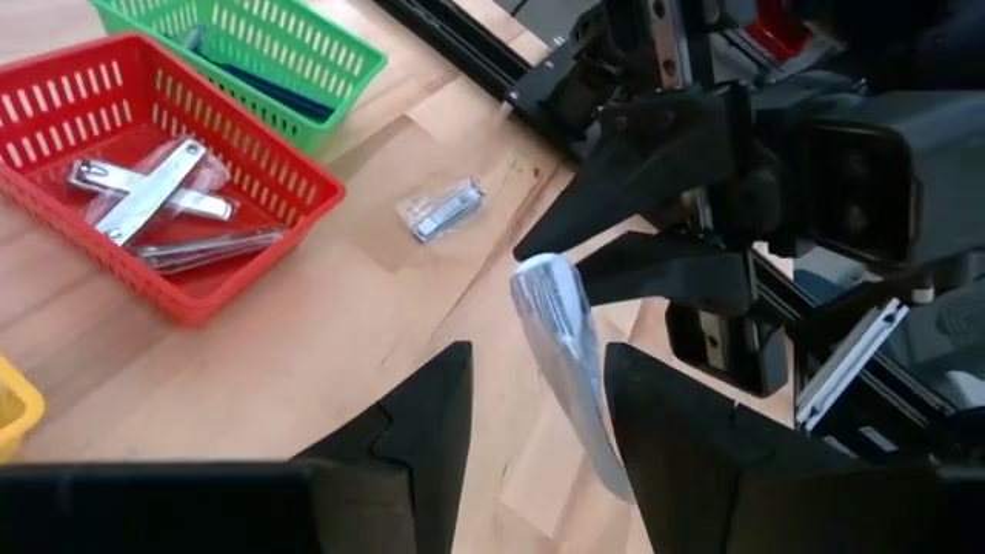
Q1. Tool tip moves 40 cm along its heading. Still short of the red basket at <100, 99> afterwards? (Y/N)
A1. N

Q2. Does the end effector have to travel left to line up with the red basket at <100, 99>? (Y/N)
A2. Y

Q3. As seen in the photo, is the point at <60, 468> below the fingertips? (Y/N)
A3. Y

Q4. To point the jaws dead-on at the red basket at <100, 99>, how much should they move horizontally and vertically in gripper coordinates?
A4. left: 23.6 cm, up: 5.7 cm

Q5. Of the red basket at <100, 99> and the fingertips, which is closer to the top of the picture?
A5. the red basket at <100, 99>

